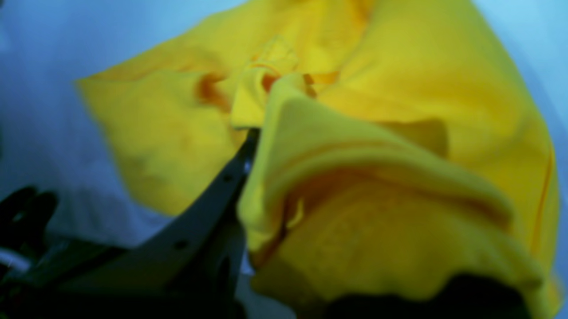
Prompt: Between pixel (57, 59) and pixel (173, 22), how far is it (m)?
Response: ~0.224 metres

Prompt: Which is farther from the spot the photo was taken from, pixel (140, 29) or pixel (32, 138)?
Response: pixel (32, 138)

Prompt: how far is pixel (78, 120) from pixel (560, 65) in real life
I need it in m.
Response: ~0.488 metres

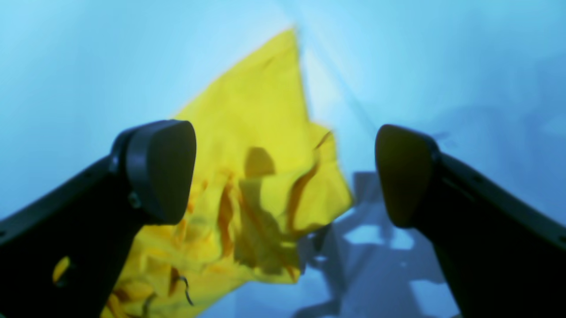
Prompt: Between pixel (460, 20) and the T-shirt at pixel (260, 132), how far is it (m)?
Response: ~0.165 metres

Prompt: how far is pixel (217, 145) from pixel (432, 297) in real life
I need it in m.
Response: ~0.213 metres

